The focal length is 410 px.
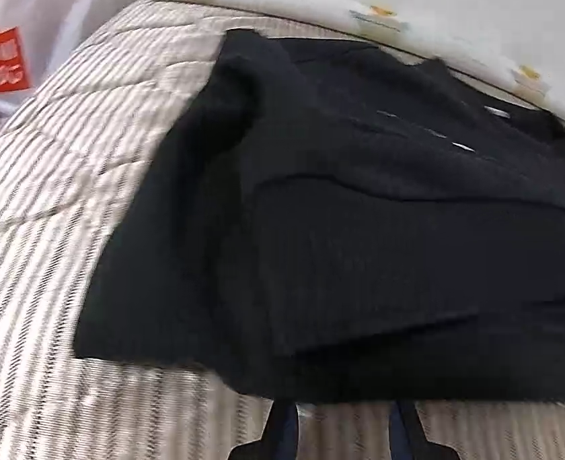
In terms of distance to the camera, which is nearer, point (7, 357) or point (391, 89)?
point (7, 357)

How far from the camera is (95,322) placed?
0.137 meters

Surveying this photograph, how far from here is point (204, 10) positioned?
1.496 ft

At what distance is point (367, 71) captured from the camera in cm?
35.9

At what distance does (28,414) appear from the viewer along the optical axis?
123 mm

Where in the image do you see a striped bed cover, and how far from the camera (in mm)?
(13, 310), 151 mm

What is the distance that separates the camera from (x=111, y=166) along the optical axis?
22.7cm

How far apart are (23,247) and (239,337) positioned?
121 mm

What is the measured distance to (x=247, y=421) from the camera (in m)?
0.142

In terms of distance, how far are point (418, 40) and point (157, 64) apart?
0.339m

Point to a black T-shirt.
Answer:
(417, 229)

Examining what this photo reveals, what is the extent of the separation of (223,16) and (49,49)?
220mm

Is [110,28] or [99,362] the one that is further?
[110,28]

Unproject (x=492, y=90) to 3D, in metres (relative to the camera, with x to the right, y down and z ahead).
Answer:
(0.280, -0.207, 0.504)

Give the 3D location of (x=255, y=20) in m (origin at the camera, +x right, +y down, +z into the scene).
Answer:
(-0.040, -0.255, 0.457)

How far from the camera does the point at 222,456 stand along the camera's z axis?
0.130 meters

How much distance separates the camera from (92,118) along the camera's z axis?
25.7cm

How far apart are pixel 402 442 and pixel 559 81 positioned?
0.691 m

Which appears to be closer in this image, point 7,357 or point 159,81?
point 7,357
